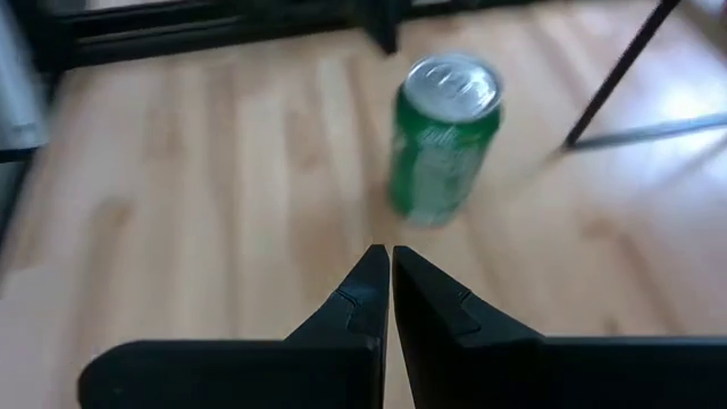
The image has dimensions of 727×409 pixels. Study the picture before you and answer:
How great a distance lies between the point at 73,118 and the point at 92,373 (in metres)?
0.44

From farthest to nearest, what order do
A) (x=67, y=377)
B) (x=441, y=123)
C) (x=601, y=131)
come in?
(x=601, y=131)
(x=67, y=377)
(x=441, y=123)

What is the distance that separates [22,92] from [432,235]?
1.319 ft

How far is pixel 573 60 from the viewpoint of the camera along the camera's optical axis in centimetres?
38.9

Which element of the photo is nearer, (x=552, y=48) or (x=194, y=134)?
(x=194, y=134)

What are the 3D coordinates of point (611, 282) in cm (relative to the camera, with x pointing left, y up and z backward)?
(-18.6, -6.0, -27.0)

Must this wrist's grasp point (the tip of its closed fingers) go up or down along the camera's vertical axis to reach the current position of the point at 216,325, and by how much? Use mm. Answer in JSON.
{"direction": "down", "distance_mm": 70}

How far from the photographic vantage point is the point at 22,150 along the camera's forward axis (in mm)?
348

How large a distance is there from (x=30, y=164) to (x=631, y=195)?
0.54 m

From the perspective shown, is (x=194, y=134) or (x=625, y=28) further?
(x=625, y=28)

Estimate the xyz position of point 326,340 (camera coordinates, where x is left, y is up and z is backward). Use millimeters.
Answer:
(5, -22, -57)

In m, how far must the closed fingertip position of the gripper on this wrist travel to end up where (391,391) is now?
0.17

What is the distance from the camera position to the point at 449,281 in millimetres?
81

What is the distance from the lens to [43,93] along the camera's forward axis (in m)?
0.37

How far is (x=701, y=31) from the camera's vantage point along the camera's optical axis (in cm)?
40.5

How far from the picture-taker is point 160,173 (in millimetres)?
331

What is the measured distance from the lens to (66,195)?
321 millimetres

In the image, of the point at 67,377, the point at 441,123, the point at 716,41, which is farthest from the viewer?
the point at 716,41

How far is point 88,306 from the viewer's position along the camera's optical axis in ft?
0.89

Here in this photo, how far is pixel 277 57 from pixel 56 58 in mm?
235

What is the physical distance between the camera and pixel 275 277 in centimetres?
28.0

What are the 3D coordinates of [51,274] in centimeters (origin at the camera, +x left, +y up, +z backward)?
(24.3, -5.7, -28.5)

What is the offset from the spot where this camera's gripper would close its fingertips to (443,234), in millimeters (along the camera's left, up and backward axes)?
(-55, -8, -185)

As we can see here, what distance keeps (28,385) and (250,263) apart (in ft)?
0.53

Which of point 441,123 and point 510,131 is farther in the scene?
point 510,131

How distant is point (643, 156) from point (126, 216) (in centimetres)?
45.5

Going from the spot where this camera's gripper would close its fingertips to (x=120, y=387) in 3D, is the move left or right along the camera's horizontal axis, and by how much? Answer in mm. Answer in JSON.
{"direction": "left", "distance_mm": 35}
